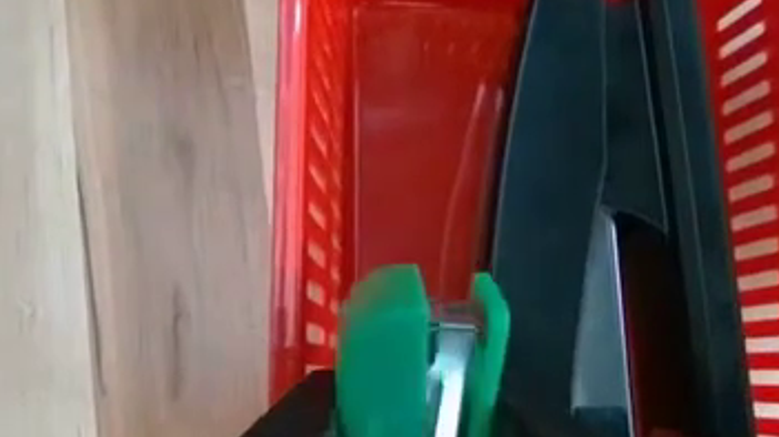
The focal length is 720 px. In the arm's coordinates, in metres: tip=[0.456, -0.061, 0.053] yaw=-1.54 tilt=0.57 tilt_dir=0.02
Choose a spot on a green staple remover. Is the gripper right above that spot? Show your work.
Green staple remover: at (416, 407)
Spot straight below the gripper: (413, 395)
Error right in the image ≈ -0.002 m
Error up in the image ≈ -0.002 m
Image right, in the arm's axes = (cos(yaw), sin(yaw)) = (cos(-1.54), sin(-1.54)) = (0.031, -1.000)
Image up, in the arm's axes = (-sin(yaw), cos(yaw)) = (1.000, 0.031)
Move = error right × image right + error up × image up = -0.002 × (0.031, -1.000) + (-0.002) × (1.000, 0.031) = (-0.002, 0.002) m
Goal = tip + move = (0.456, -0.061) + (-0.002, 0.002) = (0.454, -0.059) m
Distance to move = √((-0.002)² + 0.002²) = 0.003 m
Lined up (within 0.02 m)? 0.003 < 0.02, so yes
